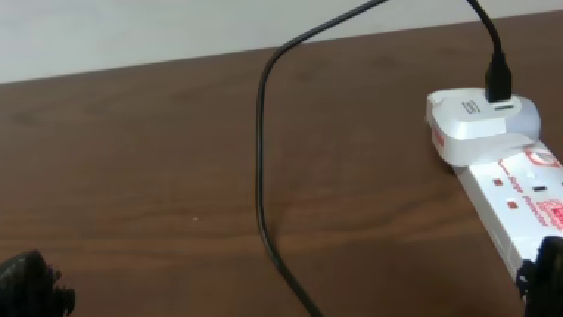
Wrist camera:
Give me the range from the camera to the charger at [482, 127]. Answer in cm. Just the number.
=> 31.9
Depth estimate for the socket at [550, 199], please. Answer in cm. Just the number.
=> 29.3
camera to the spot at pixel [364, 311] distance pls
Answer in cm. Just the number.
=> 28.0
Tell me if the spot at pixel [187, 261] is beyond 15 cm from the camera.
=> yes
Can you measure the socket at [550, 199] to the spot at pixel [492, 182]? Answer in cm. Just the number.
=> 3.5
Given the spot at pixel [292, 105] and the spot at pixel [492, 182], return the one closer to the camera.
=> spot at pixel [492, 182]
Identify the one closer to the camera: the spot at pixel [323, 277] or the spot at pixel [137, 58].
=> spot at pixel [323, 277]
